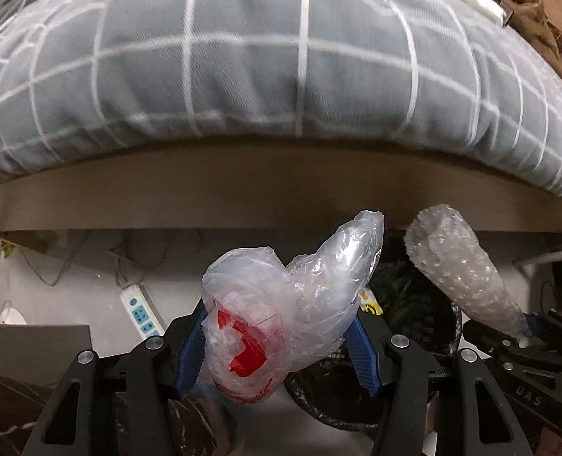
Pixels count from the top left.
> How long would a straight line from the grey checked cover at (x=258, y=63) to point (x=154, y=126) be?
5.7 centimeters.
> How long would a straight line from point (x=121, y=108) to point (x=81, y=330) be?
63.3 centimeters.
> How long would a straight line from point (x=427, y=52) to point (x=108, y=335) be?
69.4 centimeters.
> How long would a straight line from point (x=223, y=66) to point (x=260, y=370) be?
11.1 centimeters.
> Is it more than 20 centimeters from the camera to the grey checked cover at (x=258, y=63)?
No.
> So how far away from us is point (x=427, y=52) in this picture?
7.7 centimeters.
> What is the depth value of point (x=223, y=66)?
8.1 centimeters.
